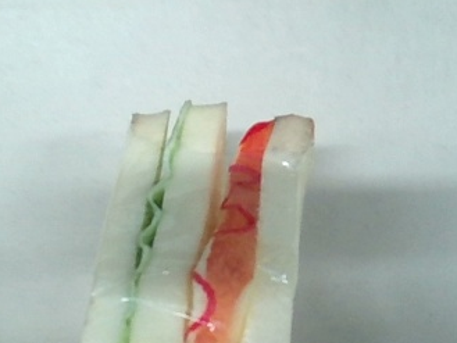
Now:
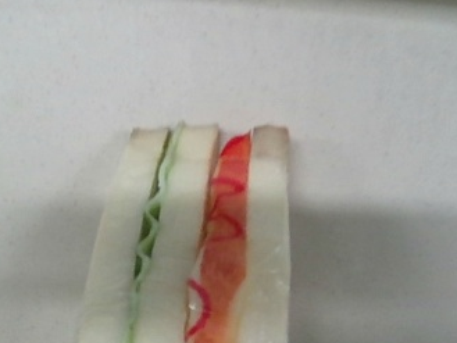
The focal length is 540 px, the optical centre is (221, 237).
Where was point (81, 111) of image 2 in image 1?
[150, 89]
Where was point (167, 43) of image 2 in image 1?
[217, 27]
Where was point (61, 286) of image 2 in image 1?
hidden
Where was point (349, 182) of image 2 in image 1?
[375, 133]
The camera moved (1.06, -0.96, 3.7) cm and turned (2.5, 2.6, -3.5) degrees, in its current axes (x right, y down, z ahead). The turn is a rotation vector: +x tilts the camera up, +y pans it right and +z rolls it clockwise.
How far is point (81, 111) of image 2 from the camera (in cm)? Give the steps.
Same point in image 1: (150, 89)
Lens distortion: small
With the camera's turn undone = (150, 89) rotated by (-2.5, -2.6, 3.5) degrees = (134, 108)
Shift in x = 134 - 81 = 53 px
Pixels from centre = 134 - 221 = -87 px
Depth = (focal length × move right - pixels from centre × move ahead) / shift = (540 × 1.06 - (-87) × 3.7) / 53 = (572.4 - (-321.9)) / 53 = 894.3 / 53 = 16.9 cm
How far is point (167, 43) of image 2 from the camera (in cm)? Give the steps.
Same point in image 1: (217, 27)
Lens distortion: small
With the camera's turn undone = (217, 27) rotated by (-2.5, -2.6, 3.5) degrees = (205, 53)
Shift in x = 205 - 167 = 38 px
Pixels from centre = 205 - 221 = -16 px
Depth = (focal length × move right - pixels from centre × move ahead) / shift = (540 × 1.06 - (-16) × 3.7) / 38 = (572.4 - (-59.2)) / 38 = 631.6 / 38 = 16.6 cm
